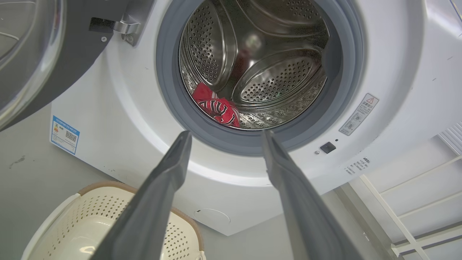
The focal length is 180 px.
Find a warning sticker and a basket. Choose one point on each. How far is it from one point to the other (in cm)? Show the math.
Warning sticker: pixel (369, 101), depth ~ 29.6 cm
Basket: pixel (71, 232), depth ~ 37.9 cm
Offset in the image plane ~ 65.8 cm
Depth offset = 37.9 - 29.6 = 8.3 cm
Straight-line distance = sqrt(offset in the image plane**2 + depth offset**2) = sqrt(65.8**2 + 8.3**2) = 66.3 cm
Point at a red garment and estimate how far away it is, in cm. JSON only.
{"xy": [220, 108], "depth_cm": 44.7}
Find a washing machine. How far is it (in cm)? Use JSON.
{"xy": [334, 70], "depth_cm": 31.1}
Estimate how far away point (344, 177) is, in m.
0.373
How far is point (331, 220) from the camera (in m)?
0.056
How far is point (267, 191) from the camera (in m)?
0.429
